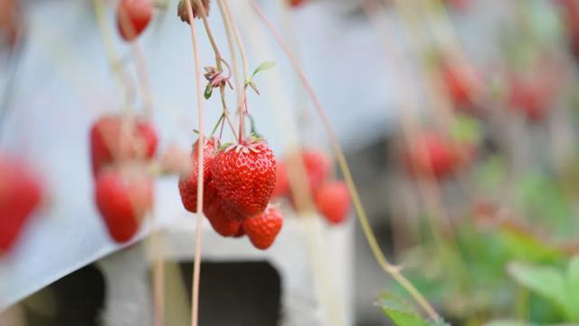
What depth would a depth sensor at the camera report for the blurred red strawberry seen at column 123, row 200?
1) 7.4 centimetres
2) 16.2 centimetres
3) 76.2 centimetres
4) 35.1 centimetres
3) 76.2 centimetres
For this image, is the camera closer to the strawberry calyx seen at column 242, row 145 or not, when compared with the strawberry cluster seen at column 122, row 172?
1) Yes
2) No
1) Yes
What's the distance to the spot at column 90, row 94 from the camera position?
1) 139.1 centimetres
2) 87.0 centimetres
2) 87.0 centimetres
How far back from the lens is the spot at column 75, row 123?
1) 88.3 centimetres
2) 138.5 centimetres
1) 88.3 centimetres
please estimate depth for the spot at column 117, row 206
1) 126.0 centimetres
2) 341.9 centimetres
3) 207.5 centimetres
4) 76.5 centimetres
4) 76.5 centimetres
What's the as-the-crow-flies distance from the spot at column 90, row 94 to the blurred red strawberry seen at column 123, row 200?
1) 24.7 centimetres
2) 12.7 centimetres
2) 12.7 centimetres
